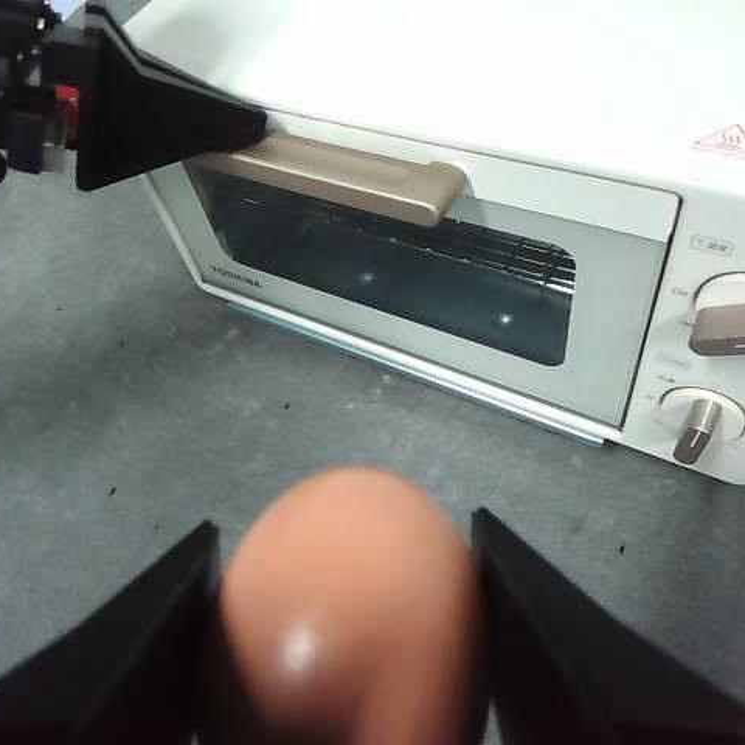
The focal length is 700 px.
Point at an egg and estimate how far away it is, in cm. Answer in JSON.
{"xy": [346, 640], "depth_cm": 8.7}
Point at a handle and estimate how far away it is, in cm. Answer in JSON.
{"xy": [412, 193], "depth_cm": 27.3}
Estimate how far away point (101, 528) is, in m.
0.427
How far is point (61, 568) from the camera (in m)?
0.416
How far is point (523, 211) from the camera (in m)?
0.281
